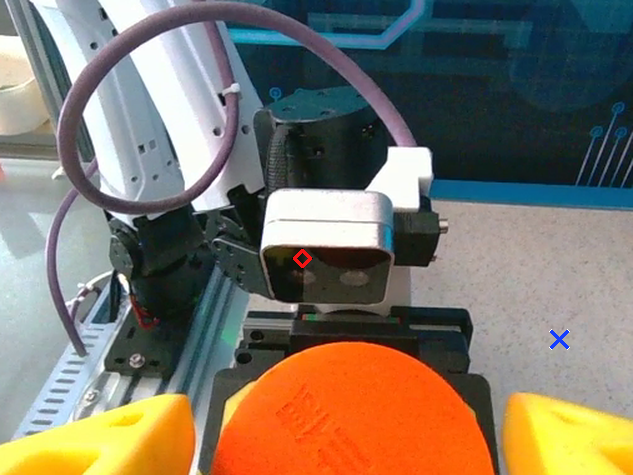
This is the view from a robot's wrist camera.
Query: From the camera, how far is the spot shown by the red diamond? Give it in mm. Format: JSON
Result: {"value_mm": 154}
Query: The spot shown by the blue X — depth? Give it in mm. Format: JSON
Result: {"value_mm": 520}
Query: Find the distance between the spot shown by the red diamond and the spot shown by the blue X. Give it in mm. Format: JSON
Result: {"value_mm": 467}
